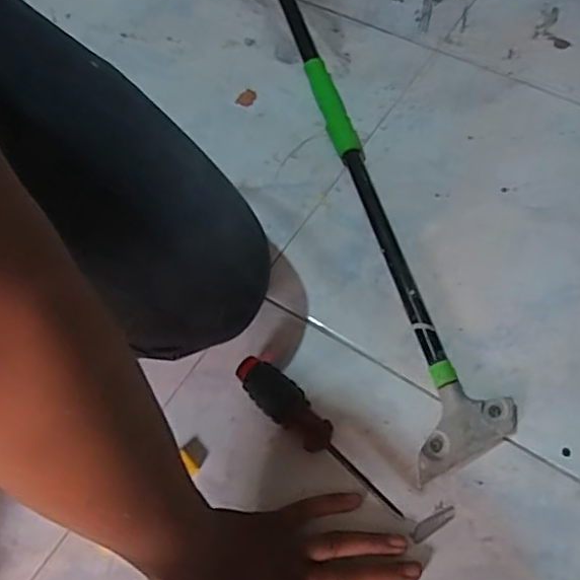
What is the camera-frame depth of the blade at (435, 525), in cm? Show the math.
Edge pixels: (411, 540), (454, 506)
Real size across the view ≈ 4.5 cm
Size in the image = √((454 - 411)² + (540 - 506)²) = 55 px
Focal length ≈ 600 px
Distance = focal length · real size / size in the image = 600 · 4.5 / 55 = 49.1 cm
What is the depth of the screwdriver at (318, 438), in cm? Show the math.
Edge pixels: (235, 372), (404, 516)
Real size across the view ≈ 19.5 cm
Size in the image = √((404 - 235)² + (516 - 372)²) = 222 px
Distance = focal length · real size / size in the image = 600 · 19.5 / 222 = 52.7 cm
